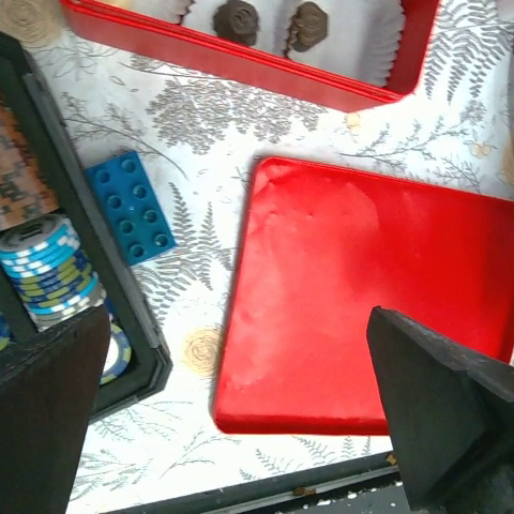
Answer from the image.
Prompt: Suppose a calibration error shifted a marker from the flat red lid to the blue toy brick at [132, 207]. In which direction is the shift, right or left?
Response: left

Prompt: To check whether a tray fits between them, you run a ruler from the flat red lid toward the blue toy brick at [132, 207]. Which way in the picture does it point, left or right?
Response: left

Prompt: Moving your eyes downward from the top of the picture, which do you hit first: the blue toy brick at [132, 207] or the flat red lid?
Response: the blue toy brick

